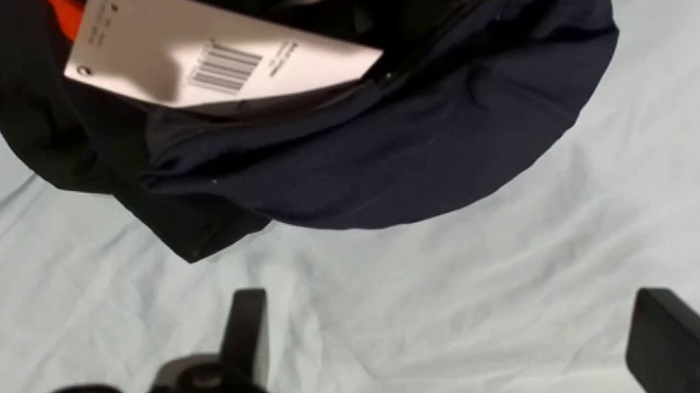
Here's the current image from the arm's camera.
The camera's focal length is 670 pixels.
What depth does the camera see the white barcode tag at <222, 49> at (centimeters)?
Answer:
22.8 cm
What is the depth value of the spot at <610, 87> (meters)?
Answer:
0.464 m
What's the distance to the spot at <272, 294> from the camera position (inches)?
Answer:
20.2 in
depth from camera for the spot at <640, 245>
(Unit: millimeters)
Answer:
541 mm
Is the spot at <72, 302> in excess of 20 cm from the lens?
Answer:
yes
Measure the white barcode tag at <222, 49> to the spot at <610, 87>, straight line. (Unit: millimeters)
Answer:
322 mm
